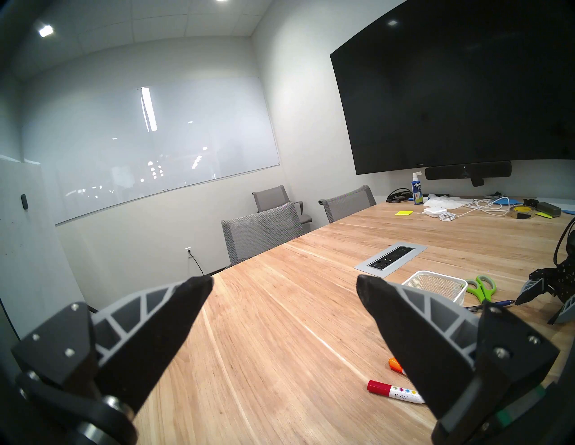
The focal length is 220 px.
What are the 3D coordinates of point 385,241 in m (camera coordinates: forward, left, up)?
(0.850, -0.395, -0.080)

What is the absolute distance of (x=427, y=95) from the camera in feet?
3.45

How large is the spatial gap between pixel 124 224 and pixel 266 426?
2.64 m

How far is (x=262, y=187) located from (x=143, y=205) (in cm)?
144.3

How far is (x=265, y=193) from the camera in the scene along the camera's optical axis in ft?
9.30

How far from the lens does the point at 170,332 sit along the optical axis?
0.245 feet

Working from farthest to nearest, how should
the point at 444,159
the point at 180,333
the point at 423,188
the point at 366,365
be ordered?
1. the point at 423,188
2. the point at 444,159
3. the point at 366,365
4. the point at 180,333

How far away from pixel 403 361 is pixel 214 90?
122.35 inches

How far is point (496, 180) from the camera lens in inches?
38.59

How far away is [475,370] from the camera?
0.04m

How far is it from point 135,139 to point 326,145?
2076 millimetres

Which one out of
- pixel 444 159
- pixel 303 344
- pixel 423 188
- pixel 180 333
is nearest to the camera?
pixel 180 333

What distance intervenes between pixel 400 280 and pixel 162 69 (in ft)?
10.20

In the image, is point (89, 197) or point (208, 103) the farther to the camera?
point (208, 103)

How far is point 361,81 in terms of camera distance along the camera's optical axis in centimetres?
137.8

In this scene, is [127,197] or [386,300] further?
[127,197]

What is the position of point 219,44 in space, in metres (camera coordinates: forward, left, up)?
(2.486, 0.865, 2.281)

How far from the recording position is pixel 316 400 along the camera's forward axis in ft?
1.02

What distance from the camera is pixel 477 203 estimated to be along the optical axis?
971 mm

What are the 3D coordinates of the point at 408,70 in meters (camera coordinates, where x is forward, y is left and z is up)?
(1.083, -0.692, 0.849)

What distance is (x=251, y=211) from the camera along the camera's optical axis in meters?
2.87

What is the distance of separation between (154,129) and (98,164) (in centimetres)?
71.7
